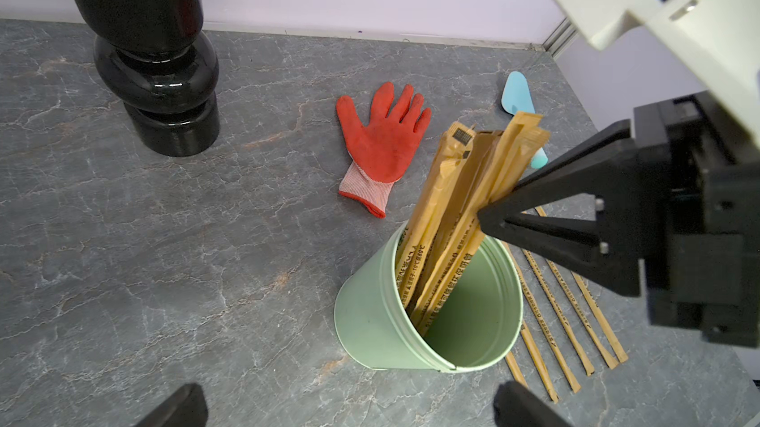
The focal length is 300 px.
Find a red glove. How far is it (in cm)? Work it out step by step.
Position in the image: (380, 141)
Opposite edges: (340, 125), (411, 160)
Apparent span = √((411 − 340)² + (160 − 125)²) = 79 px
Actual span ≈ 11.1 cm
Depth = focal length × actual span / apparent span = 300 × 11.1 / 79 = 42.2 cm
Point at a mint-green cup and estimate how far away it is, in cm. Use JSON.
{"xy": [375, 319], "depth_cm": 22.0}
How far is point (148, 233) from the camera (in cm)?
31.3
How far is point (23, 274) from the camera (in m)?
0.27
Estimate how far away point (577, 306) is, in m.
0.43
